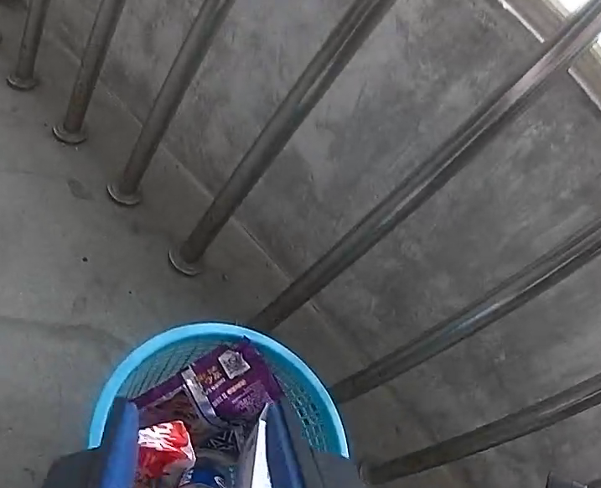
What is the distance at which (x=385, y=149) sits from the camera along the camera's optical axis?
0.683m

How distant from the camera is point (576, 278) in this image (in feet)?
1.994

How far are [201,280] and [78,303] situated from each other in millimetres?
203

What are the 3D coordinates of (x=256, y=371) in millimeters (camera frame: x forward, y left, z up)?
(503, 43, -128)

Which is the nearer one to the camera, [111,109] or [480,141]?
[480,141]

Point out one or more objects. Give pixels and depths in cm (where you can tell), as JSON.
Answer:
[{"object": "basket", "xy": [195, 330], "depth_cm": 47.1}, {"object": "box", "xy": [260, 483]}]

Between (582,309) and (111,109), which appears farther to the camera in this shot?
(111,109)

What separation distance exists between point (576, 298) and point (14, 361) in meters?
0.734

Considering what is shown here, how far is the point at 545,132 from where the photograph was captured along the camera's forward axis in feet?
1.817

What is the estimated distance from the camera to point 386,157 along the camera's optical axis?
68.8cm

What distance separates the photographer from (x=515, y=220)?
2.057 ft

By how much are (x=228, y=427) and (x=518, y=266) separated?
0.432m

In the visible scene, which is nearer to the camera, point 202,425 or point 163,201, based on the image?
point 202,425

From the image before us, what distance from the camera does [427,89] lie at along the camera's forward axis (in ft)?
2.008

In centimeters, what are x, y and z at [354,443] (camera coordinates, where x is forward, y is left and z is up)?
(78.0, -9.5, -31.3)

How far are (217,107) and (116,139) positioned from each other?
0.205 m

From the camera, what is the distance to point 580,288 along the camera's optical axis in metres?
0.608

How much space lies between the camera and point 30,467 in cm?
49.8
